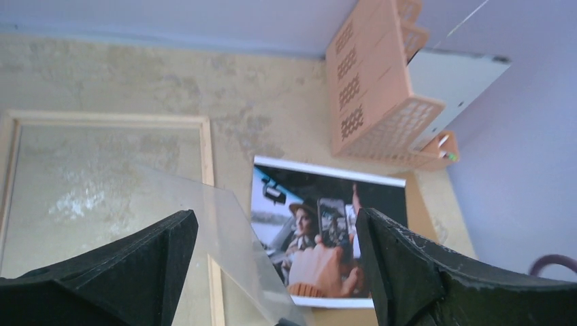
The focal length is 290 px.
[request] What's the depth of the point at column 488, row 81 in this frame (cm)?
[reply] 58.6 centimetres.
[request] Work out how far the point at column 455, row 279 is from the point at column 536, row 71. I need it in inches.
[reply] 32.0 inches.
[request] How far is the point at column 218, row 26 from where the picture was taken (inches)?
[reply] 25.9 inches.
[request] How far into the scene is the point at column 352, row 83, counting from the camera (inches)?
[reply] 25.8 inches.
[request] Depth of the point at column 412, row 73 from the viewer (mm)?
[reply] 509 millimetres.
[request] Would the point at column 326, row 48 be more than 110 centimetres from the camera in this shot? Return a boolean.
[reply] False
